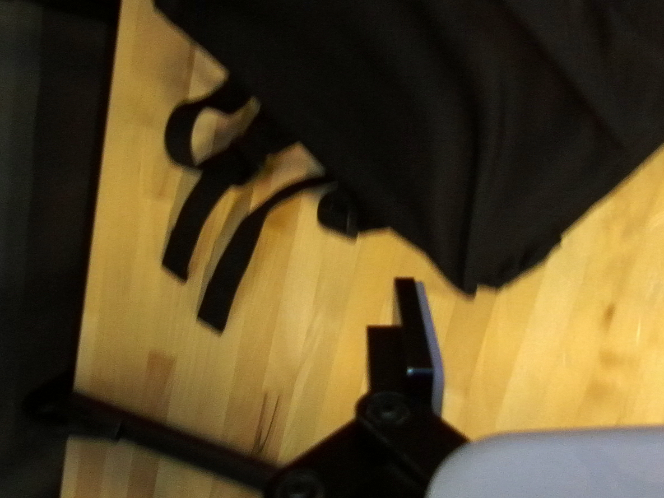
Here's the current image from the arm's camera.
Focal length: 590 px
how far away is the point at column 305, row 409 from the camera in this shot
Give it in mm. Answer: 520 millimetres
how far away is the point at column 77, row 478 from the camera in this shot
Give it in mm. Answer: 605 millimetres
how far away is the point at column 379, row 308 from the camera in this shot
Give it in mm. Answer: 486 millimetres
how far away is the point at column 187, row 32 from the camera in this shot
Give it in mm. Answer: 389 millimetres
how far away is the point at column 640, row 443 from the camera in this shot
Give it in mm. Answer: 76 millimetres
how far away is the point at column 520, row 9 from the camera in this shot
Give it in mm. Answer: 328 millimetres
